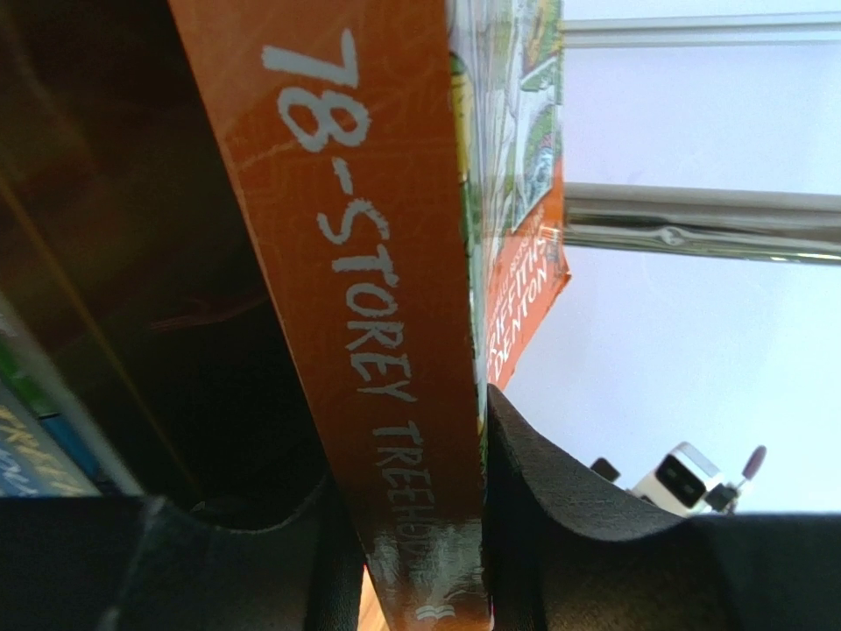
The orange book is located 10 centimeters from the end effector's fingertips.
